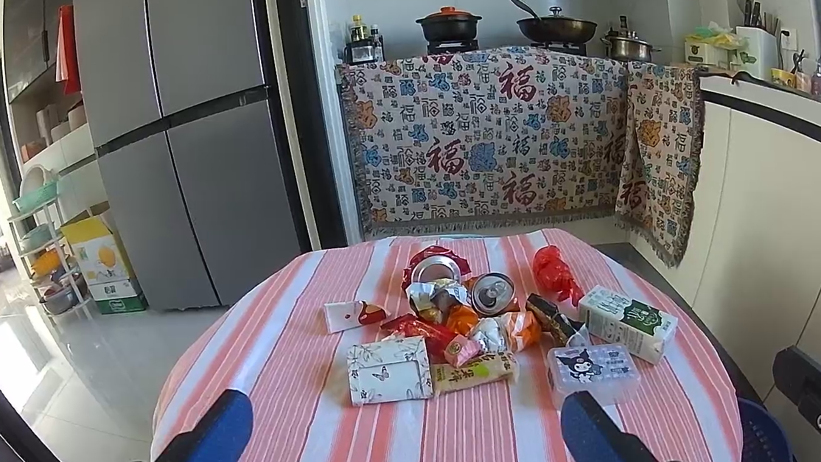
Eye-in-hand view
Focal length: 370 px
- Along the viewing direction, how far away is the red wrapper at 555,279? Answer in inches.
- roughly 17.8 in
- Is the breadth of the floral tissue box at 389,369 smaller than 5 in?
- yes
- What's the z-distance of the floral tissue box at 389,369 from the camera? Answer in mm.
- roughly 363 mm
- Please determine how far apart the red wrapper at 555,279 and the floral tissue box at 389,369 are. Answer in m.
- roughly 0.245 m
